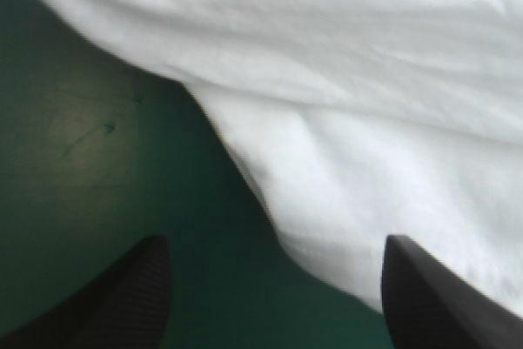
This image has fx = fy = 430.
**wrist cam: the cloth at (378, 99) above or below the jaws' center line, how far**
4.1 centimeters up

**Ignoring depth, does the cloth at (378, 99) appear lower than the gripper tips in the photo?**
no

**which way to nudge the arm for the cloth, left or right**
right

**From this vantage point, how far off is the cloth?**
~12.8 centimeters

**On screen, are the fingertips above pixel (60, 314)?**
yes

